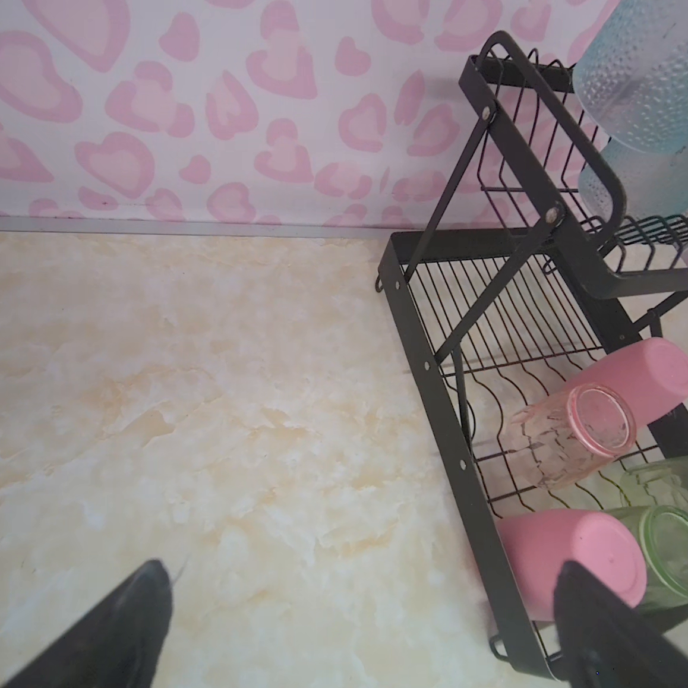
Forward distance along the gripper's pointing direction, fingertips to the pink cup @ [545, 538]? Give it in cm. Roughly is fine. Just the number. 14
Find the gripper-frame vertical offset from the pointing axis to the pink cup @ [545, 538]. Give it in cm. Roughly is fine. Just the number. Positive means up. -16
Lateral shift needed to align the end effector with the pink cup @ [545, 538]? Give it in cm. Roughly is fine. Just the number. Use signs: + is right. +14
